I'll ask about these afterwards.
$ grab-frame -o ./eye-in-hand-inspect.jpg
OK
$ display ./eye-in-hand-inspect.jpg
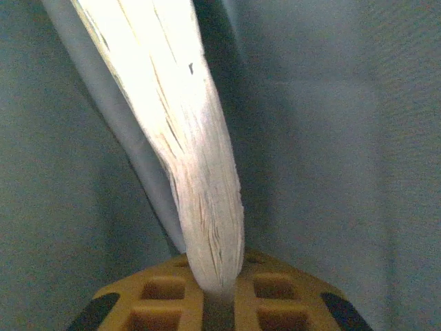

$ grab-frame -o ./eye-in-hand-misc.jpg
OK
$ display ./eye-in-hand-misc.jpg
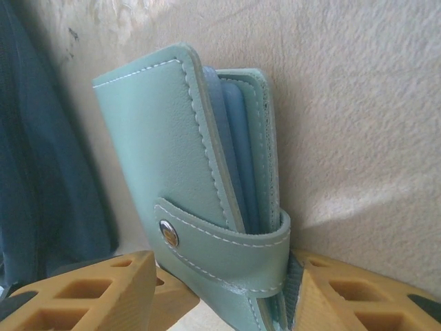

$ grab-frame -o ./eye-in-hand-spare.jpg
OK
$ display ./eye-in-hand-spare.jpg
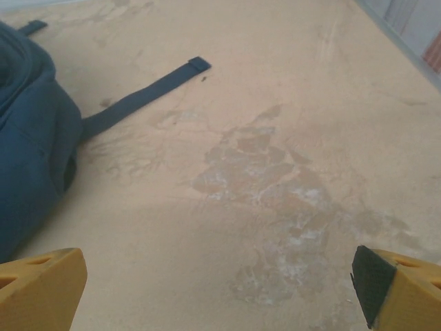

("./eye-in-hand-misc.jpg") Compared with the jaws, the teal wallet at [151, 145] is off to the left.
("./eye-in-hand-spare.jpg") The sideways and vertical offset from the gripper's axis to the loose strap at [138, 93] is 9.0 cm left and 0.9 cm up.
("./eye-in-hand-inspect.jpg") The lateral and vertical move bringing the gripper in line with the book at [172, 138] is 1.1 cm left and 5.0 cm up.
